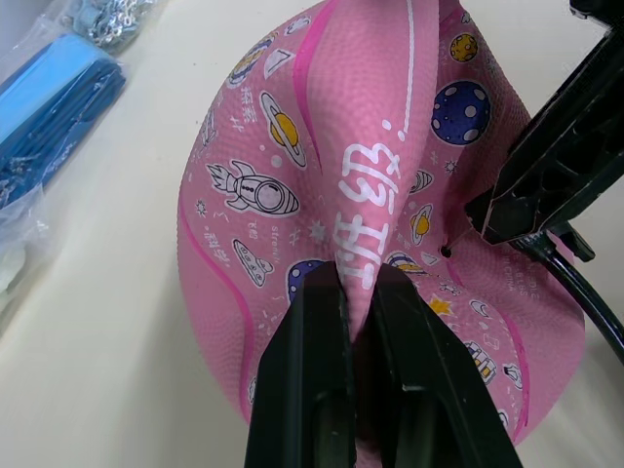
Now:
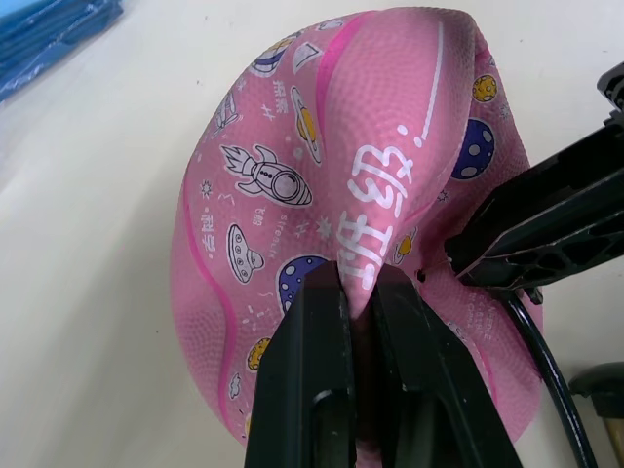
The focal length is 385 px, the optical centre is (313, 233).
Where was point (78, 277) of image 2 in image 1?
[129, 320]
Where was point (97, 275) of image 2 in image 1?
[143, 315]
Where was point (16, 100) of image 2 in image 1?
[56, 180]
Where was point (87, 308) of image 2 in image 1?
[140, 345]
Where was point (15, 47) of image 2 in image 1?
[46, 136]
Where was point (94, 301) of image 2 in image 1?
[144, 338]
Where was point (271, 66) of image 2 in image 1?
moved
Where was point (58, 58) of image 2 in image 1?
[81, 136]
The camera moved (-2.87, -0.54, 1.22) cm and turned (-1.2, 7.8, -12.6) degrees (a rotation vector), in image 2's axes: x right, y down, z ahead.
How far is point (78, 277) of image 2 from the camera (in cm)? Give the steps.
In image 1: (129, 320)
Lens distortion: small
With the camera's turn undone = (129, 320) rotated by (1.2, -7.8, 12.6) degrees = (45, 267)
Disparity in x = 45 − 78 = -33 px
Pixels from centre = 45 − 313 = -268 px
Depth = (focal length × move right − pixels from centre × move ahead) ÷ disparity = (385 × (-2.87) − (-268) × 1.22) ÷ (-33) = (-1104.95 − (-326.96)) ÷ (-33) = -777.99 ÷ (-33) = 23.6 cm
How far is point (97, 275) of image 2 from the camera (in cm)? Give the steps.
In image 1: (143, 315)
Lens distortion: small
With the camera's turn undone = (143, 315) rotated by (1.2, -7.8, 12.6) degrees = (63, 265)
Disparity in x = 63 − 97 = -34 px
Pixels from centre = 63 − 313 = -250 px
Depth = (focal length × move right − pixels from centre × move ahead) ÷ disparity = (385 × (-2.87) − (-250) × 1.22) ÷ (-34) = (-1104.95 − (-305)) ÷ (-34) = -799.95 ÷ (-34) = 23.5 cm
